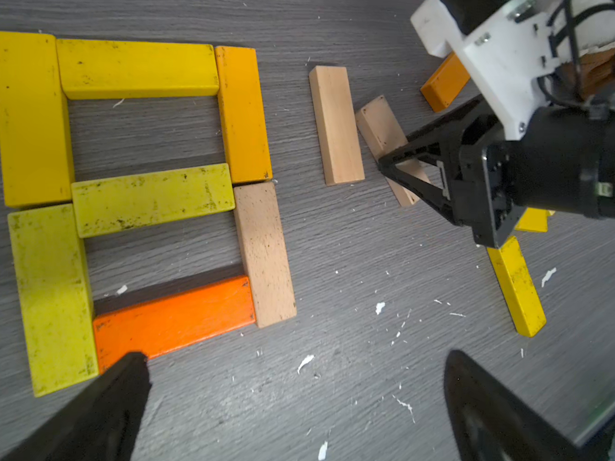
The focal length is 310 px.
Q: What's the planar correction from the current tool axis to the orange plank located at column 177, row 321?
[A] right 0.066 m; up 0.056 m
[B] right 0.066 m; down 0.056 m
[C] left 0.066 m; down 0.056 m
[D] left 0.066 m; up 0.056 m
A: C
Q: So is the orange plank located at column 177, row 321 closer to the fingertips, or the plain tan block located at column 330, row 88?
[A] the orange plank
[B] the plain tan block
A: A
